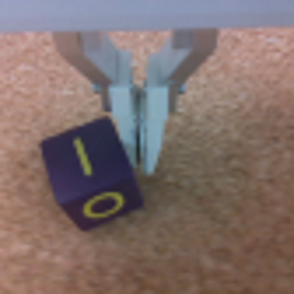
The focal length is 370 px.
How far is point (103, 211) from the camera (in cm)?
16.6
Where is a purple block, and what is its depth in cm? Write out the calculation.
Pixel: (92, 176)
Opposite edges: (53, 190), (128, 160)
Span in pixels = √((128 − 53)² + (190 − 160)²) = 81 px
Physical span ≈ 3.2 cm
Depth = focal length × physical span / span in pixels = 370 × 3.2 / 81 = 14.6 cm
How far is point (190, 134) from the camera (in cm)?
21.0
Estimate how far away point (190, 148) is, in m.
0.205
